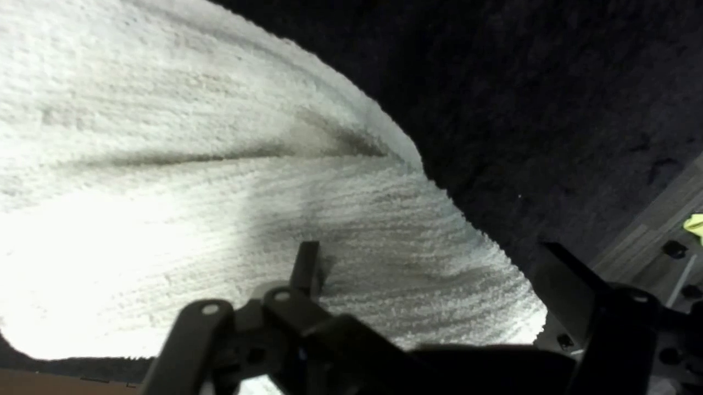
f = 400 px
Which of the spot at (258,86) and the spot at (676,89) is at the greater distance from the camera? The spot at (676,89).
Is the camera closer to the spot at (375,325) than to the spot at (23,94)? No.
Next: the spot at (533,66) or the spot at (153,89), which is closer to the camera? The spot at (153,89).
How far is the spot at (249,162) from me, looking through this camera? Around 6.1 in.
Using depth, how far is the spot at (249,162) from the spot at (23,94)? Around 2.8 in.
